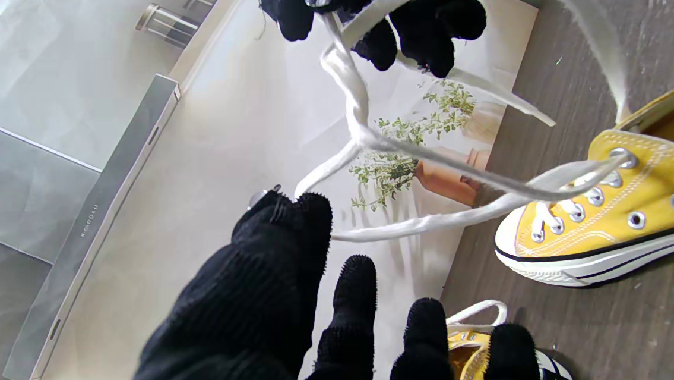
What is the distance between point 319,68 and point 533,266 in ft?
1.585

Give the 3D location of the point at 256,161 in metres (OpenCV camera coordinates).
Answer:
(-0.134, -0.046, 0.543)

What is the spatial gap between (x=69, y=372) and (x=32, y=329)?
89 millimetres

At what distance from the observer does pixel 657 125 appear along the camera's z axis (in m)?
0.138

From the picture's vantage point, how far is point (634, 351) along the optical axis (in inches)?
6.23

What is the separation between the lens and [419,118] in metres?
0.564

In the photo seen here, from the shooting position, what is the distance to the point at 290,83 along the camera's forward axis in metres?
0.578

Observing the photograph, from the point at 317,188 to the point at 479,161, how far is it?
26.1cm

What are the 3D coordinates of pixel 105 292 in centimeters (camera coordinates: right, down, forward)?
(-35.4, 15.6, 47.5)

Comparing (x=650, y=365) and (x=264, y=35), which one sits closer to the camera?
(x=650, y=365)

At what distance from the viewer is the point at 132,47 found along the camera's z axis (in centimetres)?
58.0

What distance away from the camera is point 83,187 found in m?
0.534

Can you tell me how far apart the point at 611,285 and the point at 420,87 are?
1.487ft

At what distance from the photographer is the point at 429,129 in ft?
1.834

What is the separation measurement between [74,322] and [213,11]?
56.2 cm

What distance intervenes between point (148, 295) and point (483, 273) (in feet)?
1.544

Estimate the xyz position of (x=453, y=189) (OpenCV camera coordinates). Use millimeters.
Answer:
(189, 0, 530)

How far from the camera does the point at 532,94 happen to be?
44.5 cm

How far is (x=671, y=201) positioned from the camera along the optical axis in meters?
0.132

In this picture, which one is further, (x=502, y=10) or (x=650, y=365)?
(x=502, y=10)
